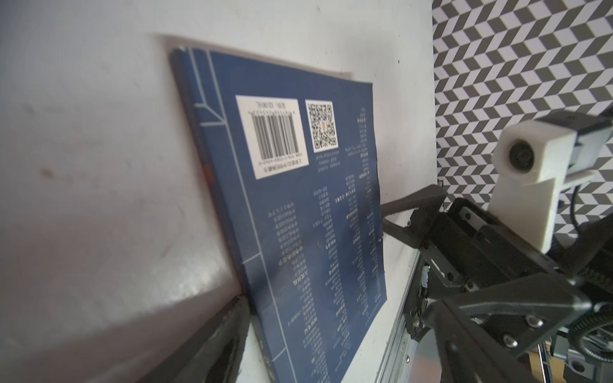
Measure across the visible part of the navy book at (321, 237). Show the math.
Real size ~ 19.8 cm
Edges: (267, 63), (356, 350)
Size in the image = sqrt((356 - 267)**2 + (350 - 63)**2) = 300 px
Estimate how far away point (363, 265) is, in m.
0.18
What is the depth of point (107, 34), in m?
0.06
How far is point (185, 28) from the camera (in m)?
0.08
